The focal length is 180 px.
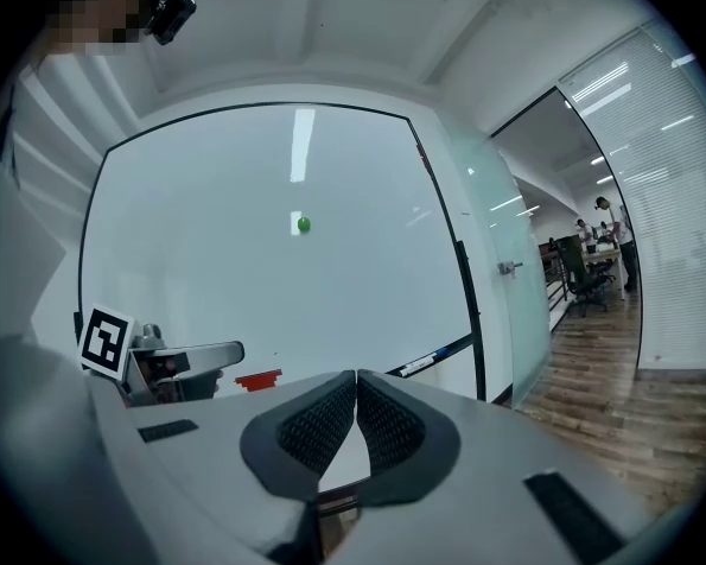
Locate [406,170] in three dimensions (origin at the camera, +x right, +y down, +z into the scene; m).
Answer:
(0.175, -0.372, 0.524)

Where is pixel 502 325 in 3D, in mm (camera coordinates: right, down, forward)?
(972, 285, 949)

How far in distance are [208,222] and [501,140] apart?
2.629 meters

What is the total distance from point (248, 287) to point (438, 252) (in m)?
0.521

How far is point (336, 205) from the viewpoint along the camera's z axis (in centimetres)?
43.7

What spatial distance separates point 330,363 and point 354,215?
0.365 metres

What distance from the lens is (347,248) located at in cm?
43.0

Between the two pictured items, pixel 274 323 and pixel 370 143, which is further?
pixel 370 143

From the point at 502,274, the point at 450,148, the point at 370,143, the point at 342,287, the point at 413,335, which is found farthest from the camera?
the point at 450,148

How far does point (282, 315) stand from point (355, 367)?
0.665 ft

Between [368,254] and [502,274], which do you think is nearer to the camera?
[368,254]

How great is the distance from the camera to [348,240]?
434mm

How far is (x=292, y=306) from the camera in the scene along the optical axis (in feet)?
1.241

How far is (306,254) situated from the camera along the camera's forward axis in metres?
0.401

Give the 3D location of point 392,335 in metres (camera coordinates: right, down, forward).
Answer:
(0.097, 0.132, 0.434)

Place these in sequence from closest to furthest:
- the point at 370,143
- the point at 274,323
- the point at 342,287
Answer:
the point at 274,323 → the point at 342,287 → the point at 370,143

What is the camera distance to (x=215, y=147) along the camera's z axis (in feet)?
1.180

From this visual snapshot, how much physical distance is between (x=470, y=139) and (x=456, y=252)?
4.716 feet

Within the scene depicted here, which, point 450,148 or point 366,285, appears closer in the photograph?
point 366,285

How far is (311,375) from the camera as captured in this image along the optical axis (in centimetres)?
36.7

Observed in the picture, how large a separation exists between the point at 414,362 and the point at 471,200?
1130mm

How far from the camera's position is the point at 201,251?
33.3 cm

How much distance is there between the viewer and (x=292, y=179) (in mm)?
412
